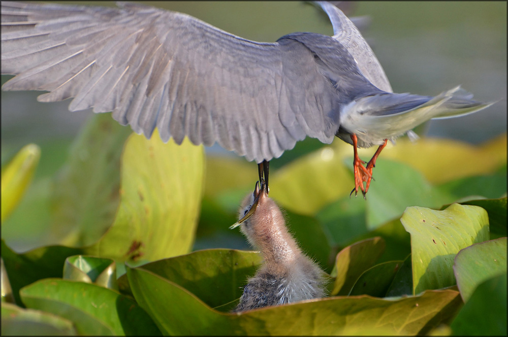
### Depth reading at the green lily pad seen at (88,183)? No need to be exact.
0.67 m.

